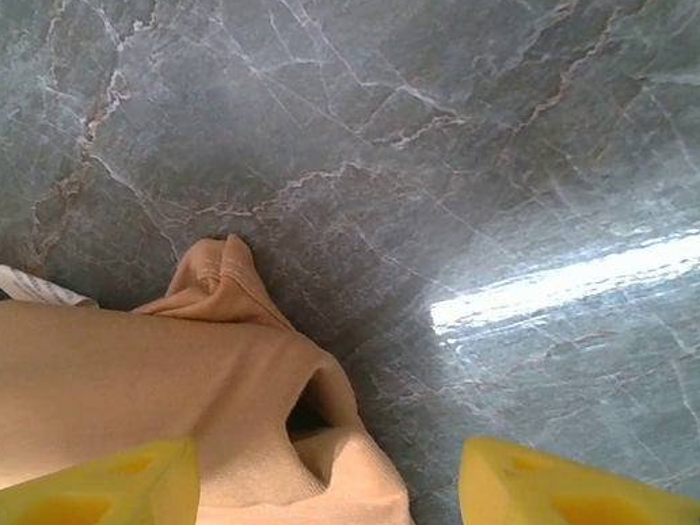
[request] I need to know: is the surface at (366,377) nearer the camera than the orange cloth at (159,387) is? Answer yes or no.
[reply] no
